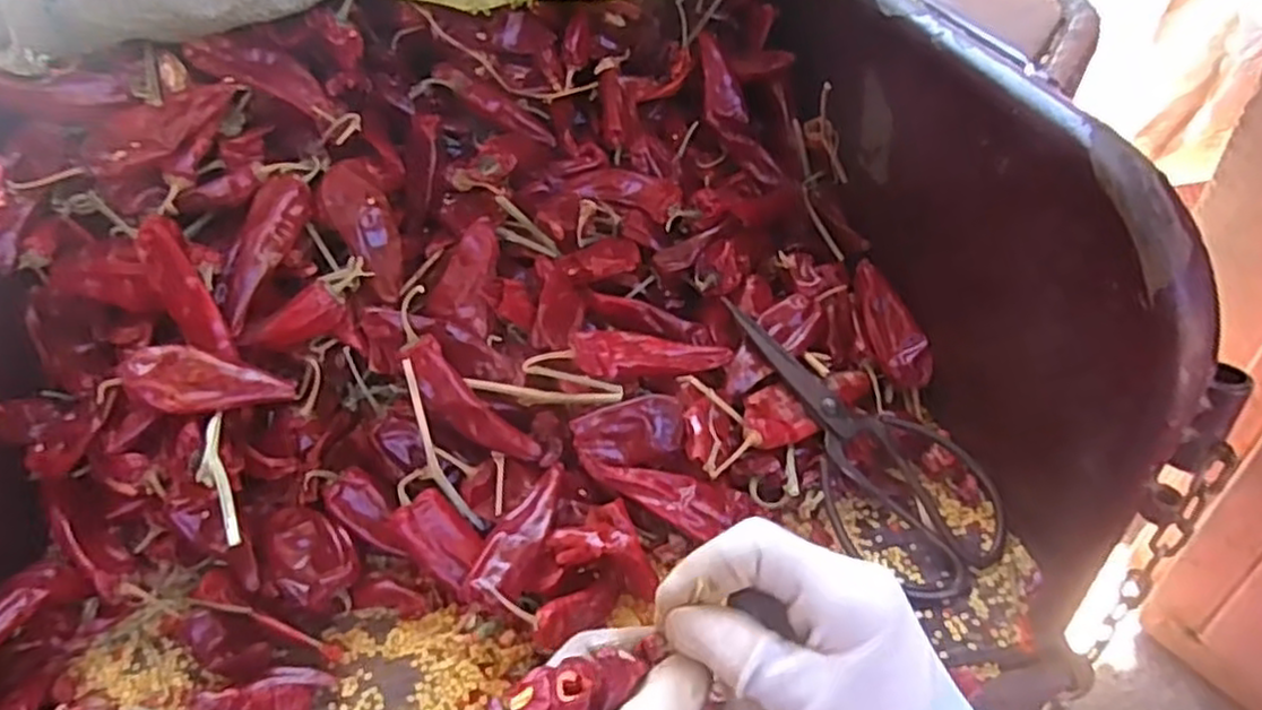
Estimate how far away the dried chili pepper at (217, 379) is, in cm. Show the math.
Edges: (121, 385), (295, 385)
Real size ≈ 9.2 cm
Size in the image = 295 - 121 = 174 px
Focal length ≈ 780 px
Depth = focal length * real size / size in the image = 780 * 9.2 / 174 = 41.2 cm
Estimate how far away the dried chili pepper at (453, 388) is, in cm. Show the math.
Edges: (408, 292), (536, 462)
Real size ≈ 11.7 cm
Size in the image = sqrt((536 - 408)^2 + (462 - 292)^2) = 213 px
Depth = focal length * real size / size in the image = 780 * 11.7 / 213 = 42.8 cm
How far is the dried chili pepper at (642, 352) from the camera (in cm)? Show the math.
Edges: (572, 354), (733, 354)
Real size ≈ 9.5 cm
Size in the image = 733 - 572 = 161 px
Depth = focal length * real size / size in the image = 780 * 9.5 / 161 = 46.0 cm
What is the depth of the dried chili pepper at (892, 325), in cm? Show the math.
Edges: (855, 270), (929, 381)
Real size ≈ 8.4 cm
Size in the image = sqrt((929 - 855)^2 + (381 - 270)^2) = 133 px
Depth = focal length * real size / size in the image = 780 * 8.4 / 133 = 49.3 cm
